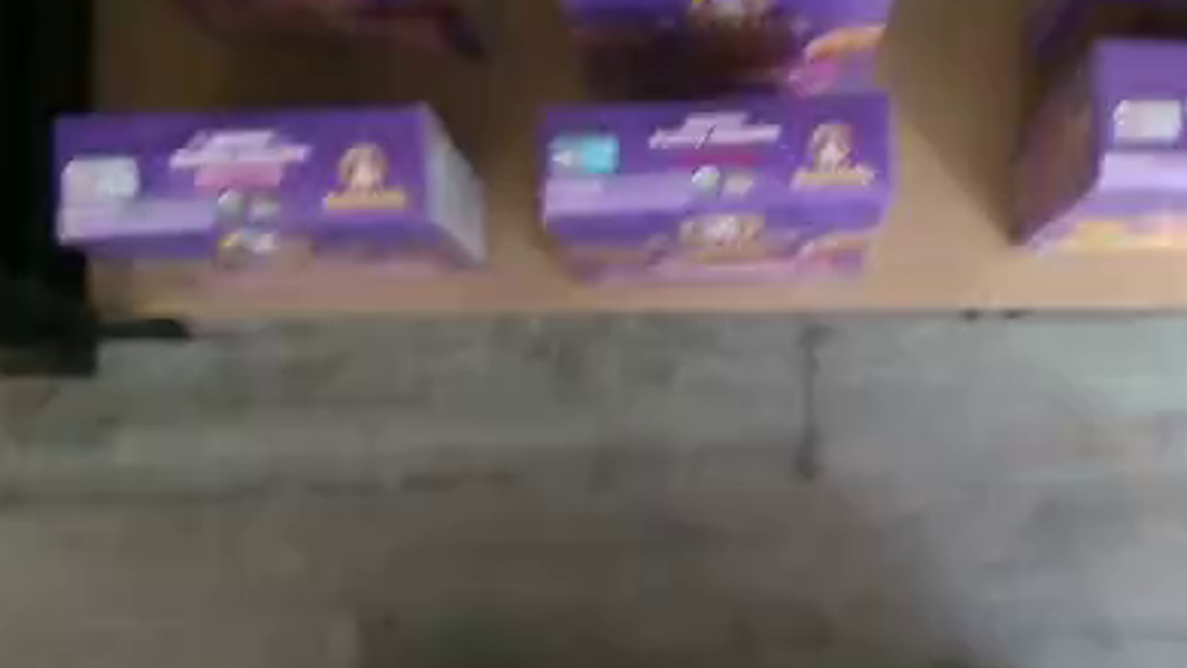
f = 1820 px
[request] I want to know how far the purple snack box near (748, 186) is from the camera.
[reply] 72.5 centimeters.
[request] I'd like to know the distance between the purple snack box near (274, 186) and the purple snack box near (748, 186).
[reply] 18.3 centimeters.
